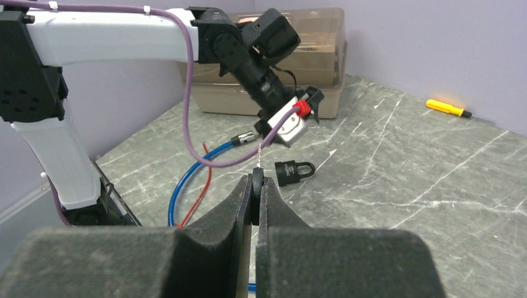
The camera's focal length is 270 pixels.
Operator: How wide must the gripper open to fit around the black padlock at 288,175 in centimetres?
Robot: 5.0
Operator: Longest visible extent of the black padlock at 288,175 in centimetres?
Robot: 9.0
